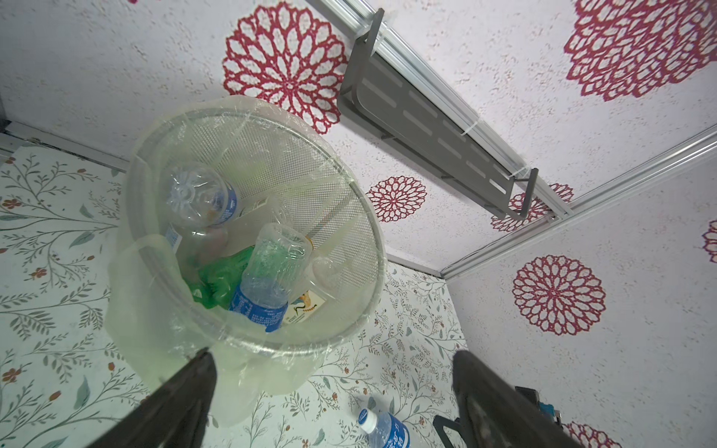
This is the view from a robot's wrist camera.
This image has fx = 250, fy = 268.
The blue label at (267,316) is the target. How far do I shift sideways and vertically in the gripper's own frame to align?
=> Left: 3.0 inches, down: 4.5 inches.
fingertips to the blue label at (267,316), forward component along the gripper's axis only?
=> 5.2 inches.
